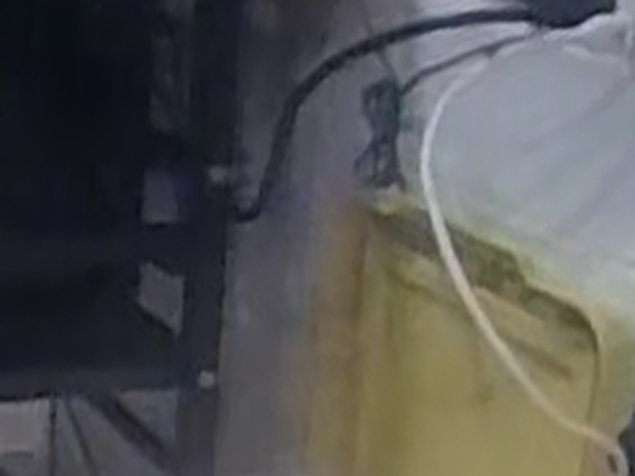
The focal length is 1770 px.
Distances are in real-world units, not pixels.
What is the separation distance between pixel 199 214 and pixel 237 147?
0.187ft

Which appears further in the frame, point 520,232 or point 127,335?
point 127,335

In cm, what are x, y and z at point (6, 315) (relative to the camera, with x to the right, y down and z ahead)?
(-20.9, 5.2, 119.1)

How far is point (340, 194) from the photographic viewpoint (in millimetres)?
1161

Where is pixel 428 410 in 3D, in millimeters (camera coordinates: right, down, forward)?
(69, 108, 1099)

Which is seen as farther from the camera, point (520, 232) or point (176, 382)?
point (176, 382)

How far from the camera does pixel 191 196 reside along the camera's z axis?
1113 millimetres

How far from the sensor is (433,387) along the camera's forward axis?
1.101m

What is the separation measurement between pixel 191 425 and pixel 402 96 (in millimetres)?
303

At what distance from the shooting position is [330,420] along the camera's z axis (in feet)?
4.148

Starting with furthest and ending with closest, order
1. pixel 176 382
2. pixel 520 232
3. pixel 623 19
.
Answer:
pixel 176 382, pixel 520 232, pixel 623 19

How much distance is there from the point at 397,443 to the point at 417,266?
0.128 m

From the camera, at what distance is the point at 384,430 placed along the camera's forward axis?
116.7 cm

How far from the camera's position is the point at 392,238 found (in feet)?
3.614

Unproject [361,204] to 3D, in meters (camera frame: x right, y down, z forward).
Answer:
(0.028, -0.022, 1.146)

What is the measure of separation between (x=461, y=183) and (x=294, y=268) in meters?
0.211

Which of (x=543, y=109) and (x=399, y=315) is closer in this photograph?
(x=543, y=109)

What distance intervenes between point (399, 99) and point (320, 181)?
125 mm

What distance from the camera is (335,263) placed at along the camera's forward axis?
1197 millimetres

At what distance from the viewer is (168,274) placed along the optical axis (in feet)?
3.793

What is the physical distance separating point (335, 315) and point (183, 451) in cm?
14.4

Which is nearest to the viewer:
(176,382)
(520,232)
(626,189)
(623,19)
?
(623,19)

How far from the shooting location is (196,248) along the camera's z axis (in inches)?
43.68
